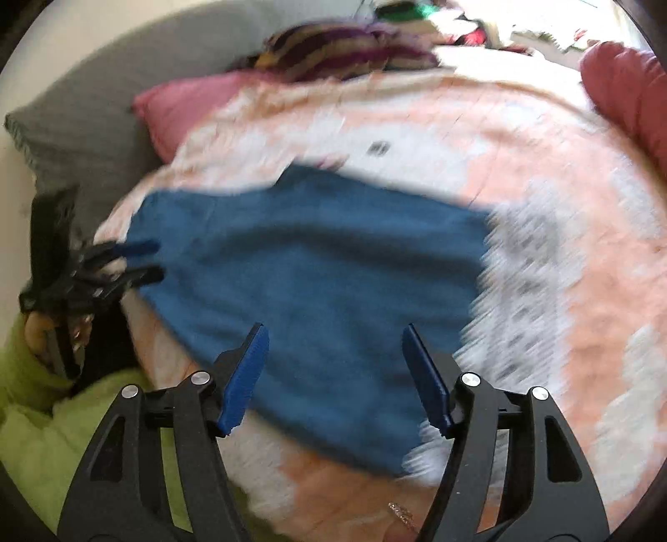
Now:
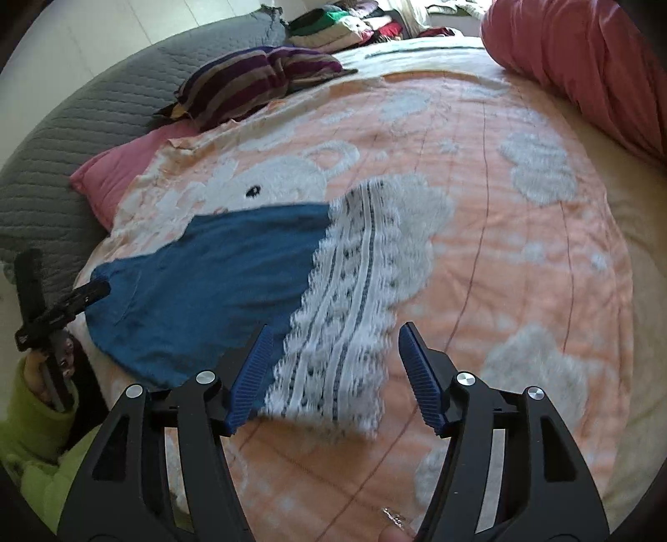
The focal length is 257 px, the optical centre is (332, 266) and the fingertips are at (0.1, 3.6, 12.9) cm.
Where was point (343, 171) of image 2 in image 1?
[478, 157]
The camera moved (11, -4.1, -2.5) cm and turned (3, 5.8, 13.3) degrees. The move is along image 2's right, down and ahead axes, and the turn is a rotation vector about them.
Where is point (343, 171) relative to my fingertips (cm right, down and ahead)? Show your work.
In image 1: (478, 157)
Lens distortion: too large to triangulate
Depth by eye ≈ 31.2 cm
Right of the camera ≈ 1.4 cm
Down from the camera ≈ -12.0 cm
From the fingertips = (right, down, depth) - fingertips = (1.4, -12.0, 31.2) - (0.1, 3.6, 12.9) = (1.3, -15.6, 18.3) cm
Between the fingers? no
